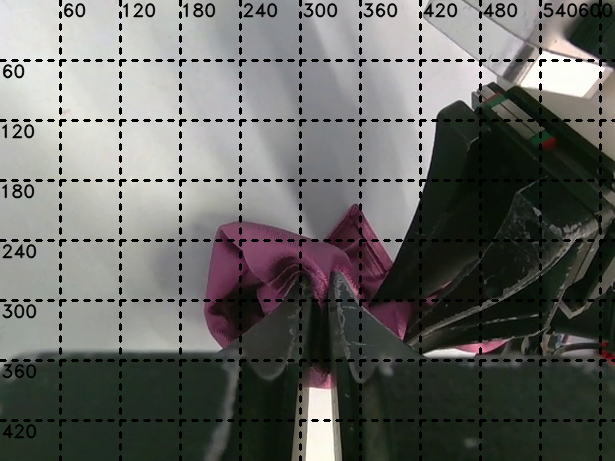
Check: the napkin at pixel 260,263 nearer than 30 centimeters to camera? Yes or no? Yes.
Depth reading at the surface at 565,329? ~43.1 centimeters.
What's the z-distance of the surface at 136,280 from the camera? ~14.3 centimeters.
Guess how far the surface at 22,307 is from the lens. ~12.0 centimeters.
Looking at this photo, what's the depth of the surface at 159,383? ~3.2 centimeters.
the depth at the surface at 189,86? ~15.2 centimeters.
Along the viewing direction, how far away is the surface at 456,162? ~15.5 centimeters.
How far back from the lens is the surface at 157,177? ~14.6 centimeters.
